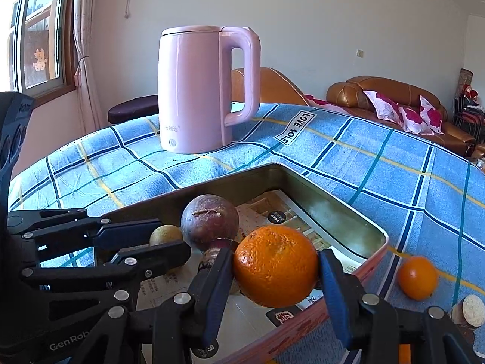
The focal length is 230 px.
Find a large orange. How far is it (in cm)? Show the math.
Position in the image: (276, 267)
Opposite edges: (233, 266), (318, 266)
Size in the image = 318 - 233 = 85 px
Real size ≈ 4.2 cm
Depth = focal length · real size / size in the image = 230 · 4.2 / 85 = 11.4 cm
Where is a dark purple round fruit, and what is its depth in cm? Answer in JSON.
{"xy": [210, 218], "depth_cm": 17.0}
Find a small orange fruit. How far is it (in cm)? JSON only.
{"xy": [417, 277], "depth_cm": 15.2}
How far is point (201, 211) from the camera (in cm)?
17.0
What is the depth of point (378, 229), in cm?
16.7
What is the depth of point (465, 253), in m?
0.193
